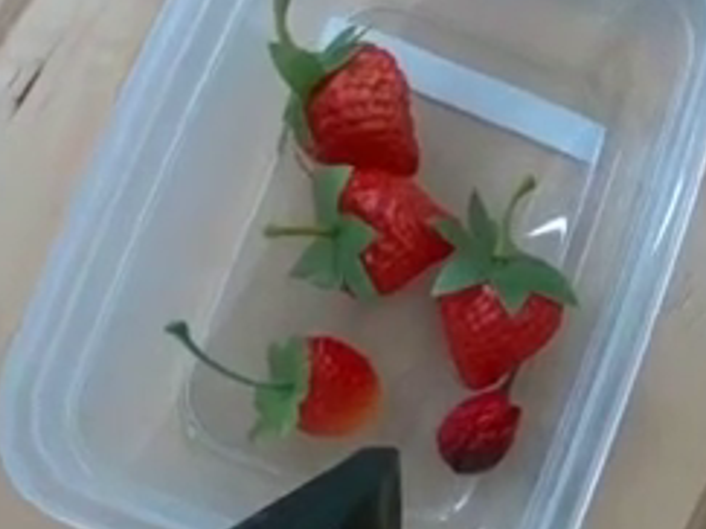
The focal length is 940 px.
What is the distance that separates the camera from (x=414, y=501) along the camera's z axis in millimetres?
245

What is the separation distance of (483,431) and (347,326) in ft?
0.157

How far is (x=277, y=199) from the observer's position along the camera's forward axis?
0.873 ft

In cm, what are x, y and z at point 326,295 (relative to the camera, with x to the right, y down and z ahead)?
(-0.6, 0.8, 25.9)

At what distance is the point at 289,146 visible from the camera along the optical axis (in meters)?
0.269

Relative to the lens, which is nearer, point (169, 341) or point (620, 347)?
point (620, 347)

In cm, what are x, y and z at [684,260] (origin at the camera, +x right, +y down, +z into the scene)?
(9.3, -0.2, 25.5)

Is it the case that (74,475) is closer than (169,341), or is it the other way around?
(74,475)

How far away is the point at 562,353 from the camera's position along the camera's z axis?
25.2 cm

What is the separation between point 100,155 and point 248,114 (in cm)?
6.1

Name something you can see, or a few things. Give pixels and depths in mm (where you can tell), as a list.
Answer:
- small dark berry (475,431): 234 mm
- clear tupperware (126,312)

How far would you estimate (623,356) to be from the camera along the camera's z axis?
199mm

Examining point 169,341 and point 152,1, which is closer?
point 169,341

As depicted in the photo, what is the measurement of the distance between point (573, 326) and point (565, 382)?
0.051ft

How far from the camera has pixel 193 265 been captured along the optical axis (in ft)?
0.863

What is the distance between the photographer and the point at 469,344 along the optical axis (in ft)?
0.753

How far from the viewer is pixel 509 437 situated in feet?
0.775

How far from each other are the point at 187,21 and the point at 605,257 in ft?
0.396
